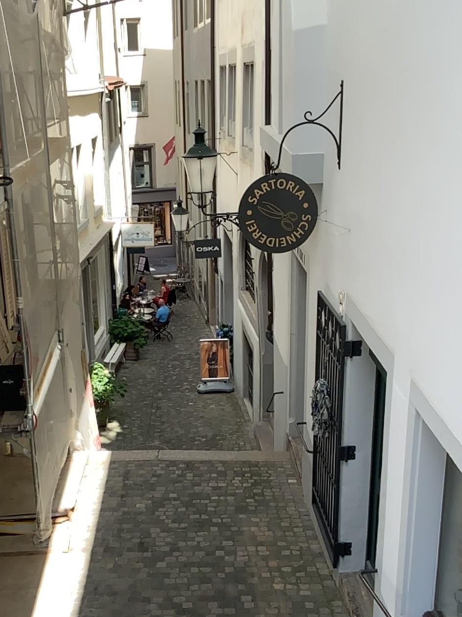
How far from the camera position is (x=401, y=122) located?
4.03 m

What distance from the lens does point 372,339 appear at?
4907 millimetres

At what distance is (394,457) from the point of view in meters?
4.56

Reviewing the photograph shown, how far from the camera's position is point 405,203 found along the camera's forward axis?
3979mm

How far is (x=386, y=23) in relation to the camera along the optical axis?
4.30 m

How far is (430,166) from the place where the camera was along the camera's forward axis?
11.7 feet

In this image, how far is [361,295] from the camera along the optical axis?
16.6 ft

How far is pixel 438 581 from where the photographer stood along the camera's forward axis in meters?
4.22
